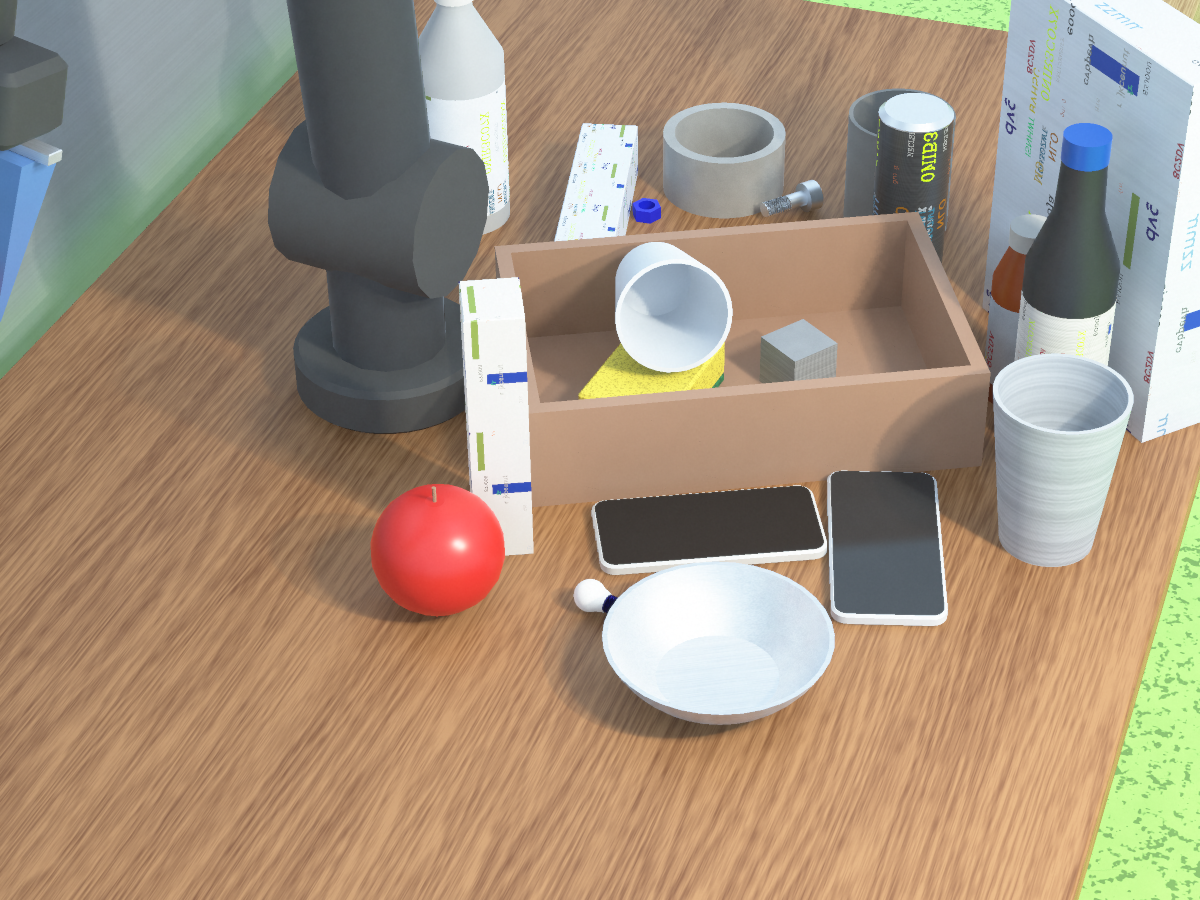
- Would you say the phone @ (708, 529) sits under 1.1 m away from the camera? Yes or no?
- No.
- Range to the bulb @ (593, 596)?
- 1.53 m.
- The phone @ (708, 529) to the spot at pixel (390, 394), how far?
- 0.24 m.
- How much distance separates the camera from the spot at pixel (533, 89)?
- 2.08 m.
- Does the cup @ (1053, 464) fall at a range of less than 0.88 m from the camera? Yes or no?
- No.
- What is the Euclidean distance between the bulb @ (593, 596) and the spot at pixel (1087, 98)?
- 0.46 m.
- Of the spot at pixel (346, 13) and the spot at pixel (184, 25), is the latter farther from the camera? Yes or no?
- Yes.
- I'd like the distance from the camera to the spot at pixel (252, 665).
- 1.51 m.
